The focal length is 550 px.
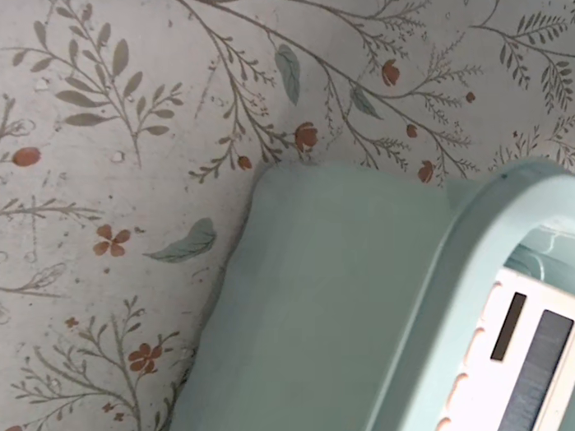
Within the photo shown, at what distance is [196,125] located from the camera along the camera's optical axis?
0.231 m

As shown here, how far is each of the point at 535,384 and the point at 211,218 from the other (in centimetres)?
17.1

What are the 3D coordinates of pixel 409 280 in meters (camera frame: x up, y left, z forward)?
(-0.014, -0.029, 0.128)

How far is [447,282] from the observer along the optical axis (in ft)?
0.380

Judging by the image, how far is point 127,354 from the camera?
242mm

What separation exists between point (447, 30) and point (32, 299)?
0.697 feet

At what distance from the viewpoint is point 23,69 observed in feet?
0.664

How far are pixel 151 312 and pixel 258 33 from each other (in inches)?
4.46

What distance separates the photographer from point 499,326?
0.804 feet

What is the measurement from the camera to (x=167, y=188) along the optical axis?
0.232 m

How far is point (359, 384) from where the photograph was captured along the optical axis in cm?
13.5

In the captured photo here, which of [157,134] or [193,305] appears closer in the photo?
[157,134]

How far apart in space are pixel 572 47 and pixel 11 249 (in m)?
0.312

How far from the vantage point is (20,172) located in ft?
0.687

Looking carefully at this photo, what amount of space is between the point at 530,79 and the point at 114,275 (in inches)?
9.67

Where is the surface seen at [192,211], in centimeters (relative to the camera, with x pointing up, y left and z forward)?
(0.1, 3.5, 24.0)

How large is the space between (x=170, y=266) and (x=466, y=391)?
141 millimetres

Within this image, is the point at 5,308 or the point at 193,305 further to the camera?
the point at 193,305

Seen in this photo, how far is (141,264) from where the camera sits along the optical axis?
0.235 metres

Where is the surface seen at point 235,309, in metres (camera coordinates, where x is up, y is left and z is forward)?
(-0.035, 0.018, 0.229)
